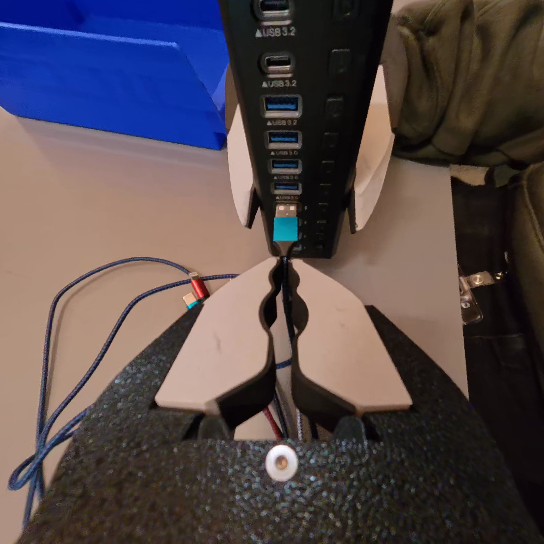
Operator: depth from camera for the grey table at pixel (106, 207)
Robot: about 27.5 centimeters
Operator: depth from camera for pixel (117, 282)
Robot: about 24.4 centimeters
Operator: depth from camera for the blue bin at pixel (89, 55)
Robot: about 21.7 centimeters
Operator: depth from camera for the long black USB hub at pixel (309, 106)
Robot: about 10.2 centimeters
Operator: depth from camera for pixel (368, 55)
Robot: about 8.7 centimeters
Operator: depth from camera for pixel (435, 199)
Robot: about 24.5 centimeters
